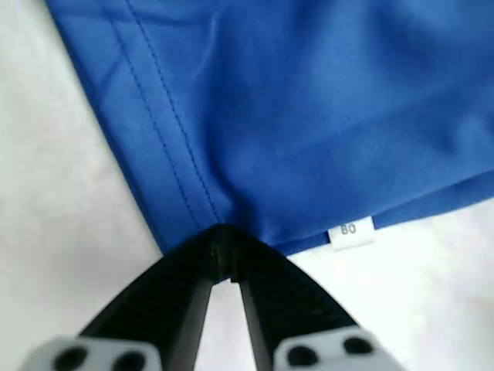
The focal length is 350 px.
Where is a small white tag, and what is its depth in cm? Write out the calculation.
Location: (349, 230)
Edge pixels: (330, 241), (374, 228)
Size in the image = sqrt((374 - 330)^2 + (241 - 228)^2) = 46 px
Actual size ≈ 1.5 cm
Distance from the camera = focal length * actual size / size in the image = 350 * 1.5 / 46 = 11.4 cm
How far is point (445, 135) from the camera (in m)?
0.11
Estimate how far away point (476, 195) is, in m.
0.11
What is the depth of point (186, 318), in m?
0.09
